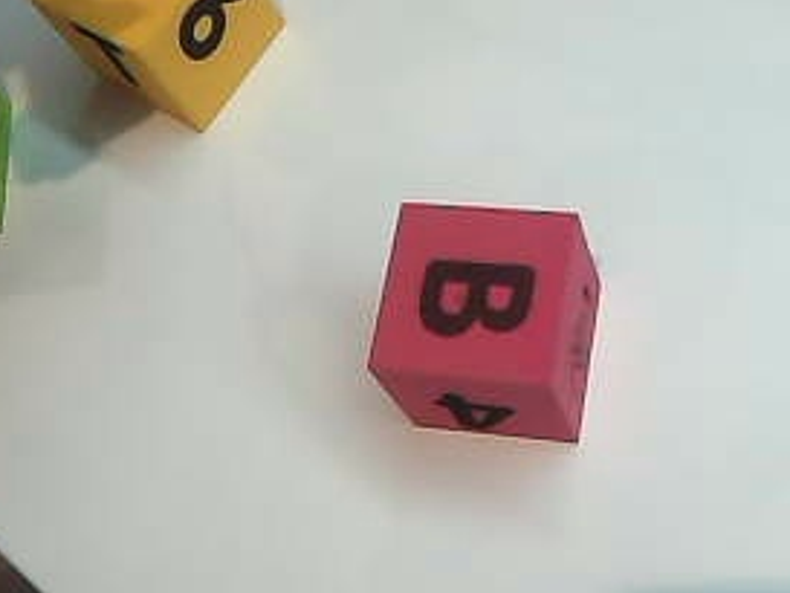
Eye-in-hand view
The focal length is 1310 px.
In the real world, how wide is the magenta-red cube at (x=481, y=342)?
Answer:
roughly 60 millimeters
